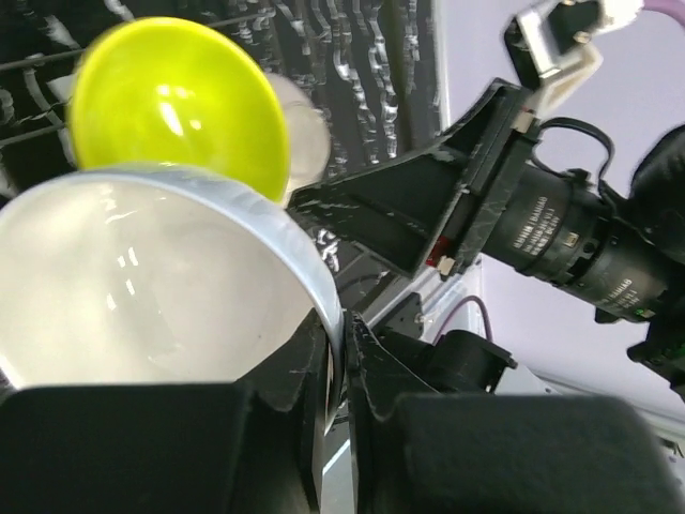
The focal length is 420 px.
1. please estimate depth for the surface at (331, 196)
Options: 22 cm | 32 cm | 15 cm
22 cm
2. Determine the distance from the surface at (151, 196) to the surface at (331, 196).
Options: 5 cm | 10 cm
10 cm
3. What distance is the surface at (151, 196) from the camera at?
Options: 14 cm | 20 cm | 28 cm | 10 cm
14 cm
